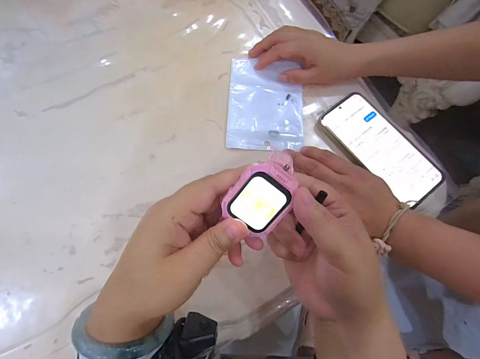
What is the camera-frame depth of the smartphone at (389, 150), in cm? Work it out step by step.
Edge pixels: (333, 105), (428, 196)
True size parallel to the image plane ~ 17.1 cm
Size in pixels = sqrt((428 - 333)**2 + (196 - 105)**2) = 132 px
Focal length ~ 260 px
Depth = focal length * true size / size in pixels = 260 * 17.1 / 132 = 33.7 cm
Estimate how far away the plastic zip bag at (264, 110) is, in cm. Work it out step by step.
Edge pixels: (253, 58), (253, 149)
True size parallel to the image plane ~ 12.9 cm
Size in pixels = 149 - 58 = 91 px
Depth = focal length * true size / size in pixels = 260 * 12.9 / 91 = 36.9 cm
